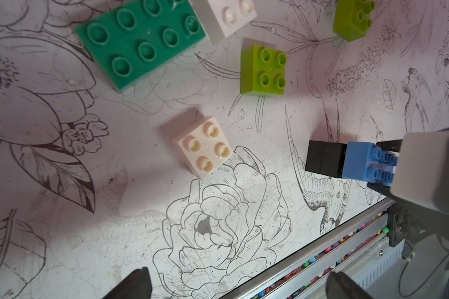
> If the long dark green brick near <141, 35> were turned to face toward the lime square brick near <263, 68>, which way would it face in the image, right or left?
right
> Scanning the photo from its left edge to its right, does the centre come before or after the long dark green brick near <141, 35>?
after
